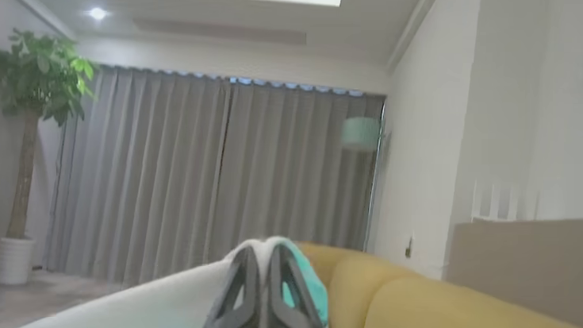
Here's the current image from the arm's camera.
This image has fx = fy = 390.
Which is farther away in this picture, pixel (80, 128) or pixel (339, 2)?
pixel (80, 128)
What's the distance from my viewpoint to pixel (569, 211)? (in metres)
1.33 m
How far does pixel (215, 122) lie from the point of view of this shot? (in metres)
3.68 m
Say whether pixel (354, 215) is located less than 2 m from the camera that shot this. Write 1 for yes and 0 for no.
0
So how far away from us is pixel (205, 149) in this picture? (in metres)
3.63 m
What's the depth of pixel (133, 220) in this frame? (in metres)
3.49 m
